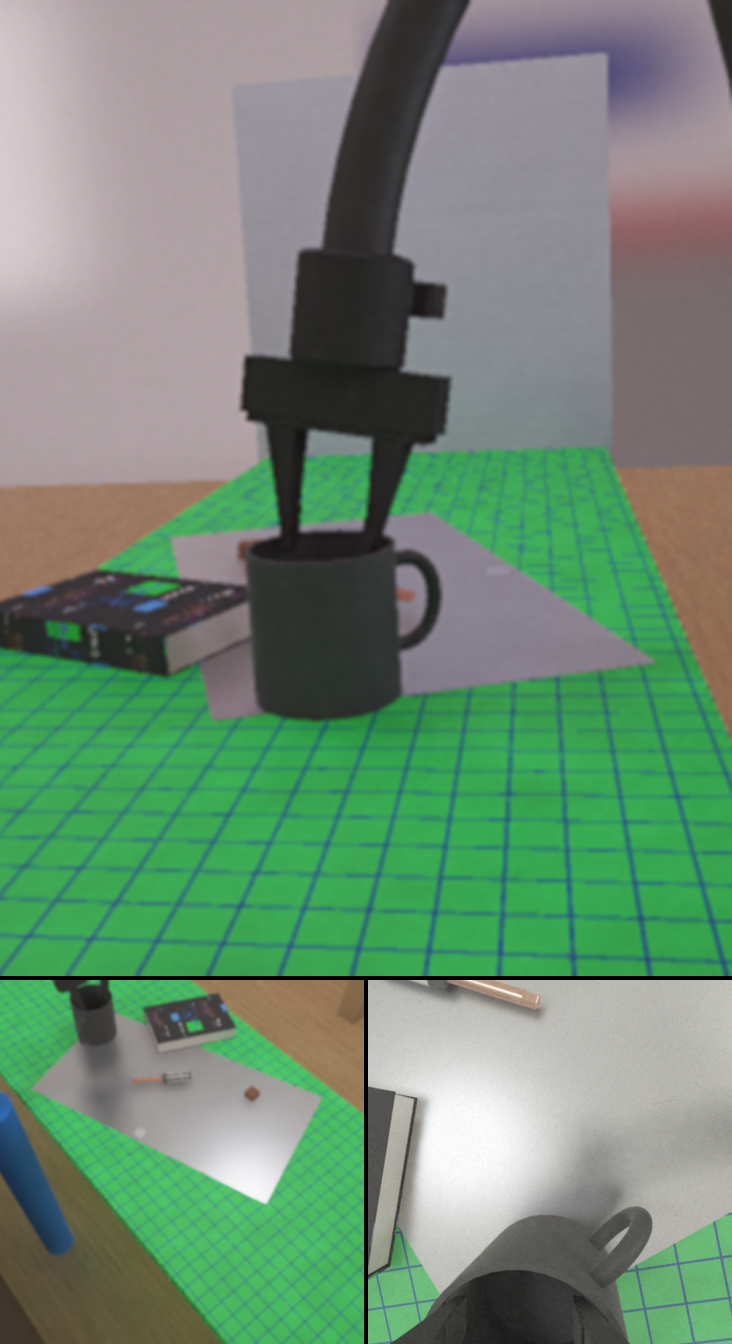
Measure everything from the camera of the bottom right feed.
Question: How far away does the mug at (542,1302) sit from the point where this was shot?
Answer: 22.6 centimetres

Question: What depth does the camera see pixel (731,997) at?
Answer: 20.8 centimetres

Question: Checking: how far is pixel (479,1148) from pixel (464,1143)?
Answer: 1.1 centimetres

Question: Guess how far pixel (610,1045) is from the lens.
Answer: 21.7 centimetres

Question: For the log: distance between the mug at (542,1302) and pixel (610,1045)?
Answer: 17.6 centimetres

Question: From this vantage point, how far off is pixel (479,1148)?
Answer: 23.0 centimetres

